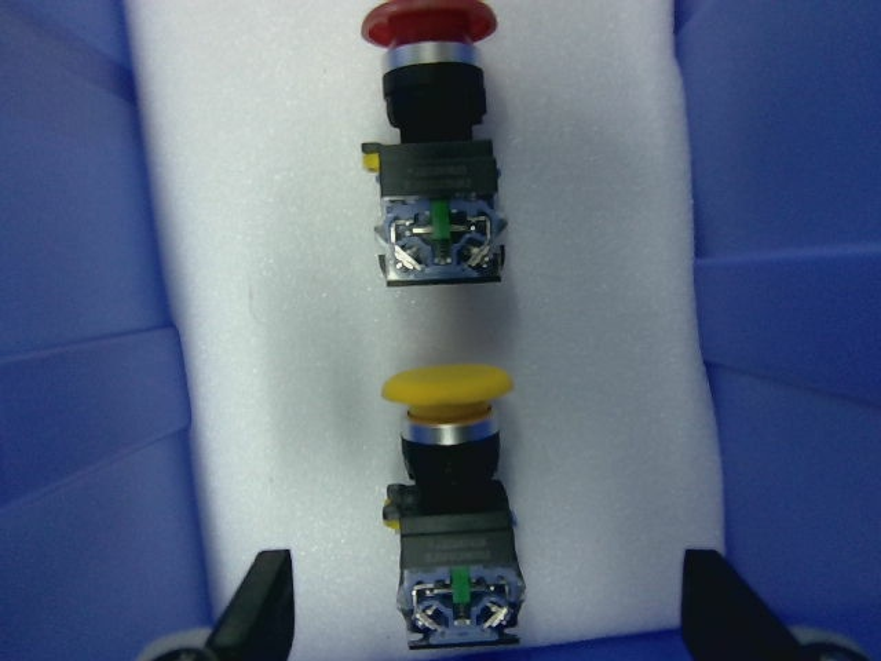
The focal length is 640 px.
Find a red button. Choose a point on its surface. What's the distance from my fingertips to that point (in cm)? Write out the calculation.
Where the fingertips would meet: at (493, 562), depth: about 16.0 cm
Red button: at (399, 21), depth: about 17.3 cm
Ahead = object depth - fingertip depth = 17.3 - 16.0 = 1.3 cm
Right of the fingertips: about -2.4 cm
Down from the fingertips: about -14.2 cm
Straight-line distance = sqrt(ahead^2 + right^2 + down^2) = sqrt(1.3^2 + (-2.4)^2 + (-14.2)^2) = 14.5 cm
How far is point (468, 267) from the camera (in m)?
0.179
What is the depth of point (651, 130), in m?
0.203
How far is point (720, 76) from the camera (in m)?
0.176
